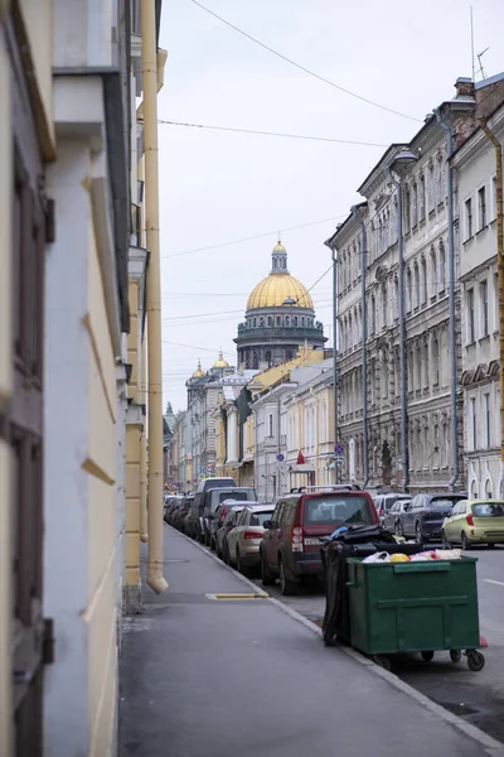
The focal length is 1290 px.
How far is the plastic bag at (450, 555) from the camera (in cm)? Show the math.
Opposite edges: (436, 555), (462, 554)
Actual size ≈ 25.1 cm
Apparent size = sqrt((462 - 436)^2 + (555 - 554)^2) = 26 px
Depth = focal length * actual size / apparent size = 1290 * 25.1 / 26 = 1245.3 cm
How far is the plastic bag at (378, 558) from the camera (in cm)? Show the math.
Opposite edges: (362, 560), (390, 557)
Actual size ≈ 26.7 cm
Apparent size = sqrt((390 - 362)^2 + (560 - 557)^2) = 28 px
Depth = focal length * actual size / apparent size = 1290 * 26.7 / 28 = 1230.1 cm
